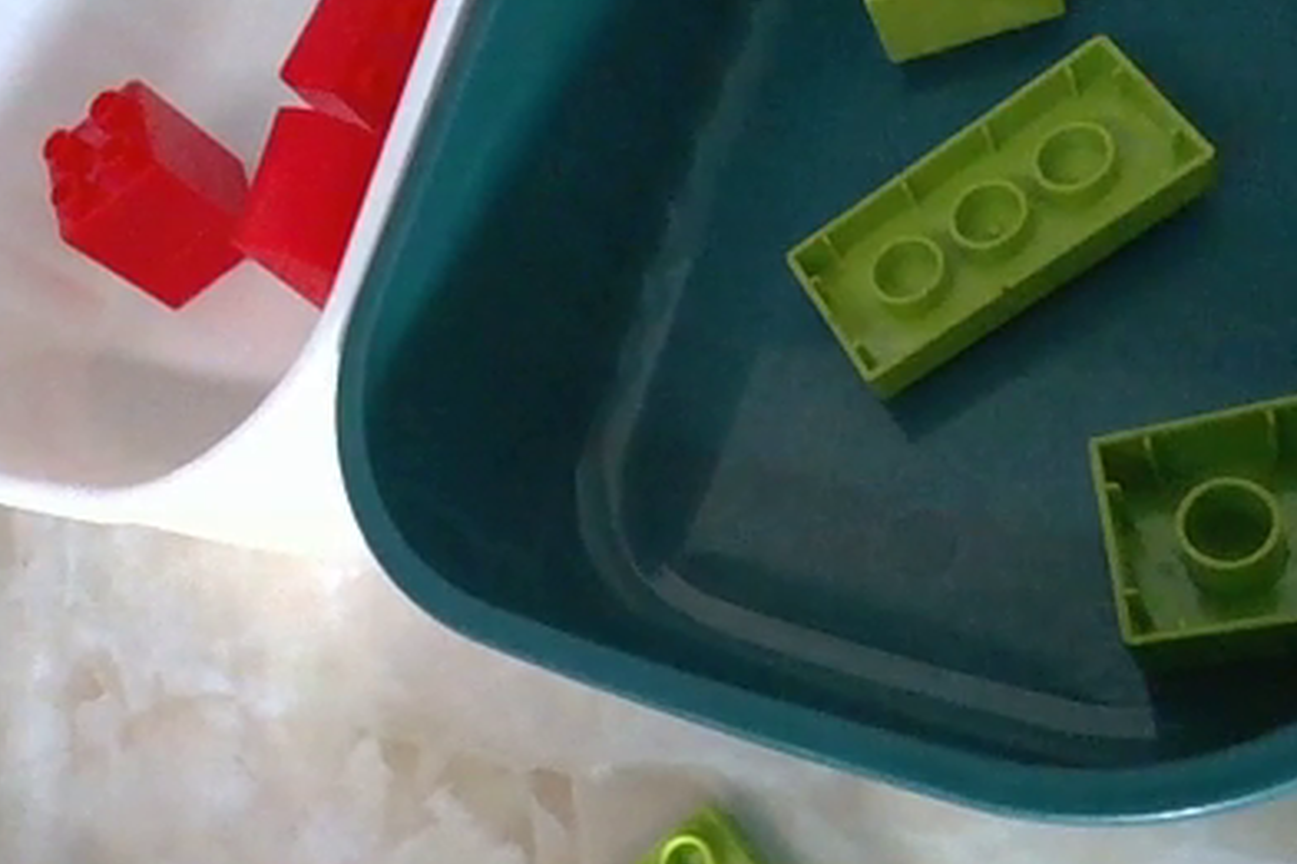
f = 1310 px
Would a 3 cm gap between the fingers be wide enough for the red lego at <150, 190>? No.
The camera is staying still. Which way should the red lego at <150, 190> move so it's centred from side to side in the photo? Right.
